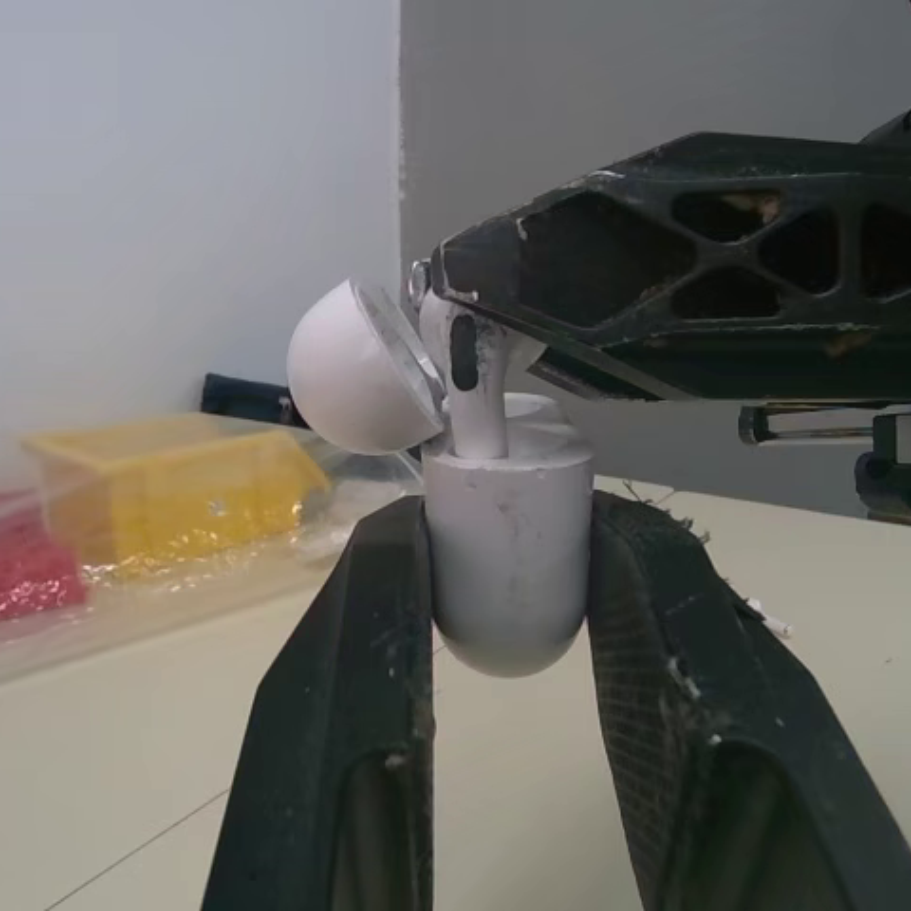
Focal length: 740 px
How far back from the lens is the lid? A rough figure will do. 3 inches.
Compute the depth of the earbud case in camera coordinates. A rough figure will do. 3 inches.
